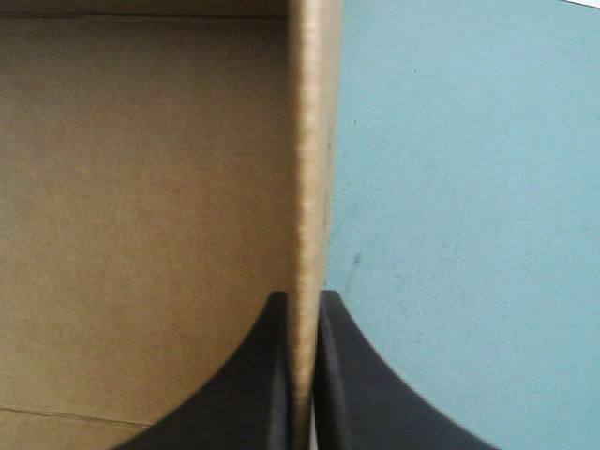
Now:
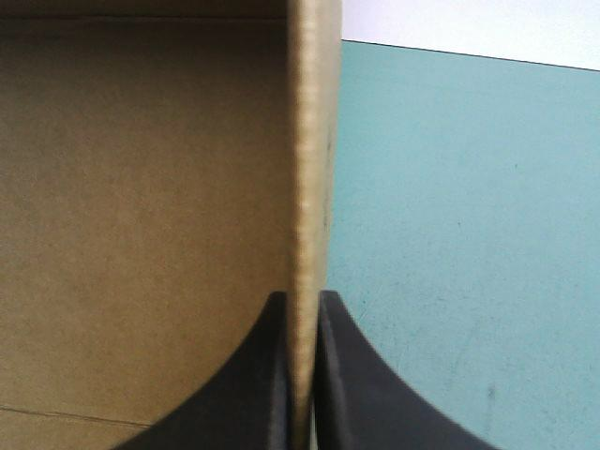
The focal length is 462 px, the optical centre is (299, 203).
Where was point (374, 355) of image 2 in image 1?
on the gripper
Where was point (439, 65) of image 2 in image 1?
out of view
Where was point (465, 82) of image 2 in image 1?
out of view
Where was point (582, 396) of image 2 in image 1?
[433, 265]
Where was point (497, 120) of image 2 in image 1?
[406, 26]
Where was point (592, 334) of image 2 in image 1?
[451, 216]
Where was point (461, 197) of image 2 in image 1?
[361, 95]
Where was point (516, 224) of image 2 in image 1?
[404, 122]
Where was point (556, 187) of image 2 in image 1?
[446, 90]
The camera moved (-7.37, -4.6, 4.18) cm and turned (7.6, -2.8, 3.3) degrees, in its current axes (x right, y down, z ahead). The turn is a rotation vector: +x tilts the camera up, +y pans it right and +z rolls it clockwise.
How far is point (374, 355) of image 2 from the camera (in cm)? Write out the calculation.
Same point in image 1: it moves with the camera, so can't triangulate
Depth by eye ≈ 8.7 cm
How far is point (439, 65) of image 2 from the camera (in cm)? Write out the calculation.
Same point in image 1: out of view, so can't triangulate
Depth by eye ≈ 53.0 cm
